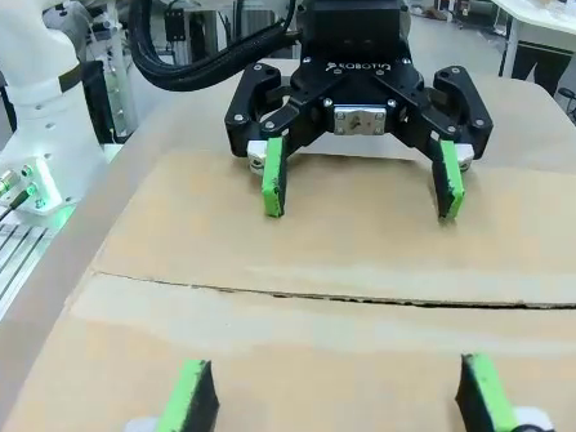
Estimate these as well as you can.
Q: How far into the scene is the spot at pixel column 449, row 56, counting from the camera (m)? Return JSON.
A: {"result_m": 3.103}
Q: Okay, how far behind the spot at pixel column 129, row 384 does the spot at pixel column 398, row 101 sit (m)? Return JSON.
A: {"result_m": 0.121}
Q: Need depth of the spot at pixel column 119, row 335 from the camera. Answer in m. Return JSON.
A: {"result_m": 0.157}
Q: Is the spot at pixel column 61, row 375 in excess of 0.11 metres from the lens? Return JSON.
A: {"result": true}
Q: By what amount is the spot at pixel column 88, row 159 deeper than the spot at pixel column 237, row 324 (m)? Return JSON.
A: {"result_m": 0.470}
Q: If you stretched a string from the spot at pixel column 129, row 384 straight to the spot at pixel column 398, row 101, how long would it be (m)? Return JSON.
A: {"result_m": 0.208}
